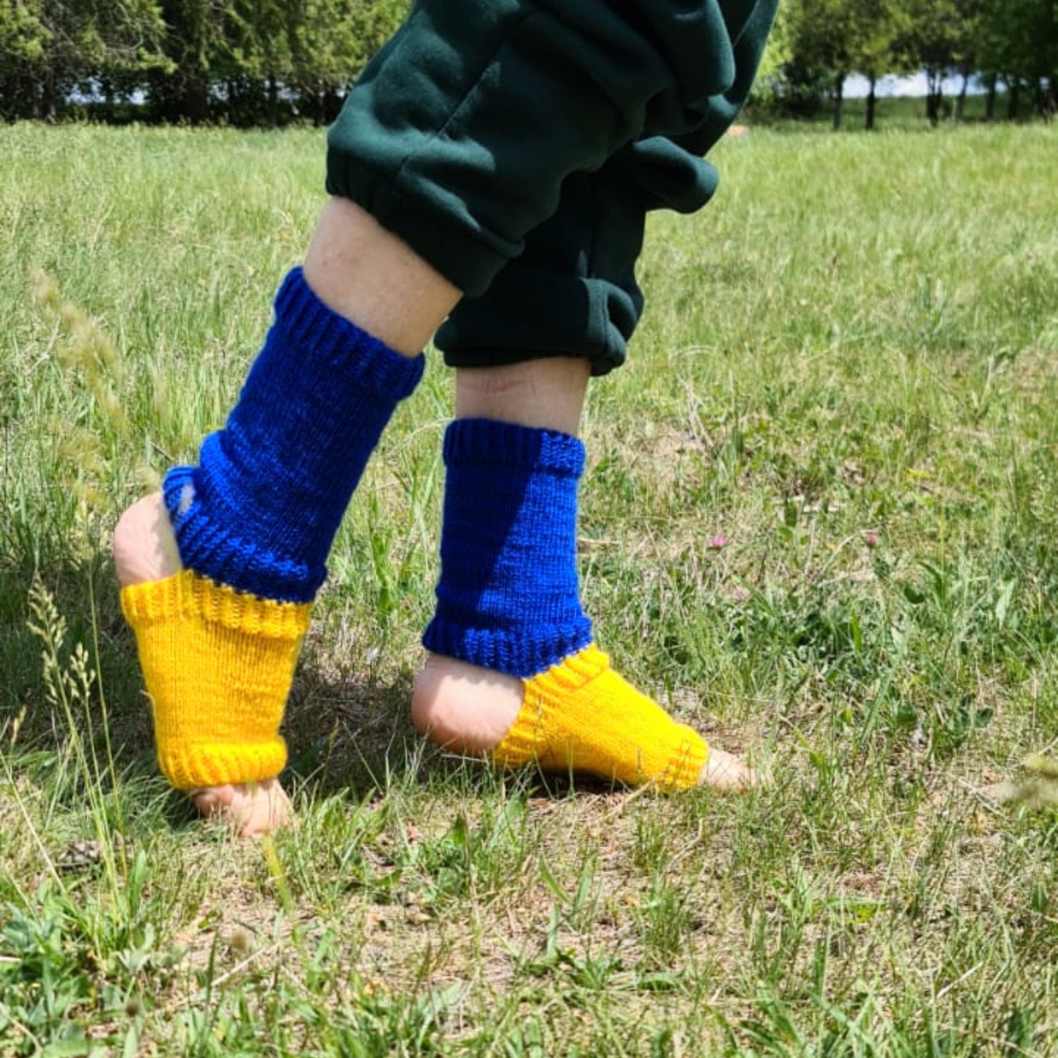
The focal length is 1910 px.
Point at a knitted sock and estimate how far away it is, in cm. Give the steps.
Position in the image: (257, 539)
Endpoints: (177, 785), (333, 315)
Size in the image = sqrt((333 - 177)^2 + (785 - 315)^2) = 495 px
Real size ≈ 32.0 cm
Depth = focal length * real size / size in the image = 1910 * 32.0 / 495 = 123.5 cm
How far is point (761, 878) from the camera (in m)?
1.235
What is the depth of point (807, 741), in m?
1.438
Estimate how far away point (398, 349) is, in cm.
120.9
